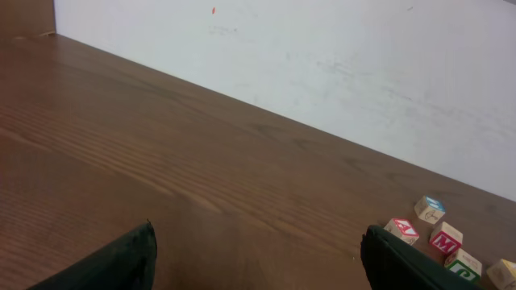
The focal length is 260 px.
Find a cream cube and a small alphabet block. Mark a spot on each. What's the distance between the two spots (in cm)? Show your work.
Cream cube: at (429, 209), depth: about 42.9 cm
Small alphabet block: at (400, 226), depth: about 35.6 cm
Gap in the image plane: about 8.8 cm
Depth gap = 42.9 - 35.6 = 7.3 cm
Total distance = sqrt(gap in the image plane^2 + depth gap^2) = sqrt(8.8^2 + 7.3^2) = 11.4 cm
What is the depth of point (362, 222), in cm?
38.9
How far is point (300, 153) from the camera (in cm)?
49.7
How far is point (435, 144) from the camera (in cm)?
59.2
